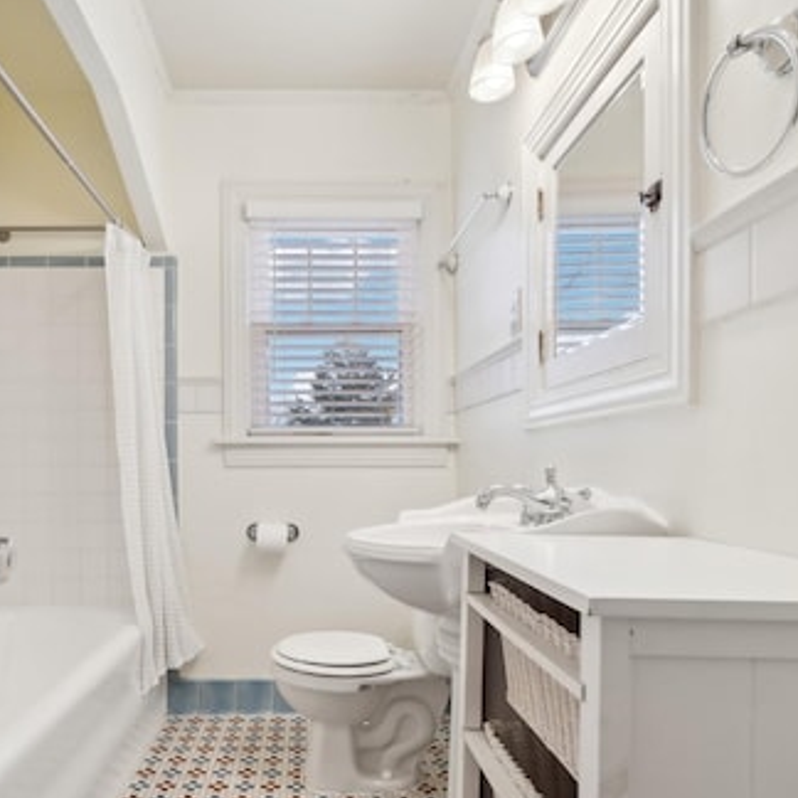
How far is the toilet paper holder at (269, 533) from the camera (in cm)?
258.2
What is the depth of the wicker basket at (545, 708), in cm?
82.2
